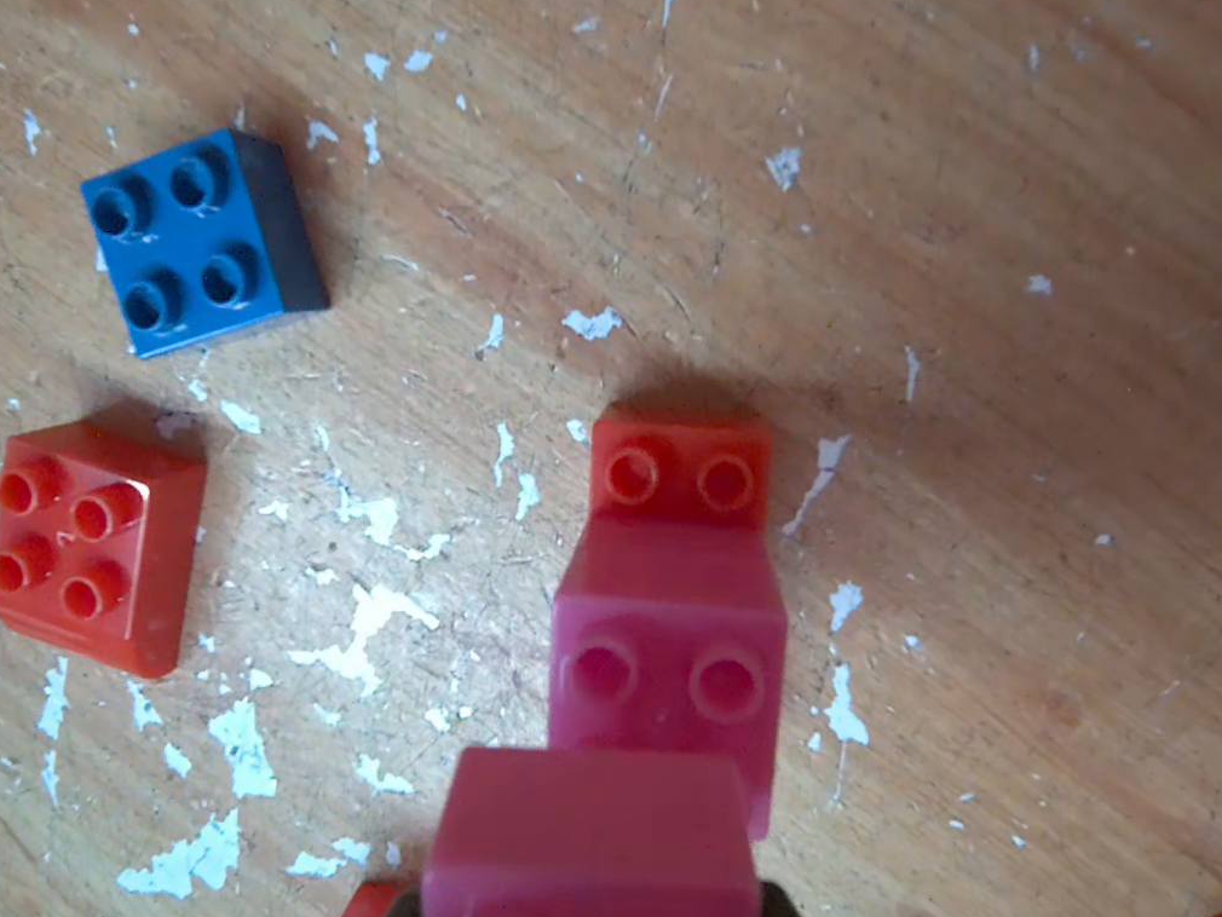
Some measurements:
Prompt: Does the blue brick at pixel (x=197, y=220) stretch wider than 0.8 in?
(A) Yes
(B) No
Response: (A)

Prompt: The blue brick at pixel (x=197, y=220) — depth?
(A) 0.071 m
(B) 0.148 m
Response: (B)

